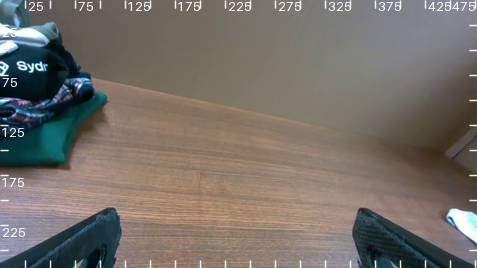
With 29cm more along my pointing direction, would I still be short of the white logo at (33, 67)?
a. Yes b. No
b.

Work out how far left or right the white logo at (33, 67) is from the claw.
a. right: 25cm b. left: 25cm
b.

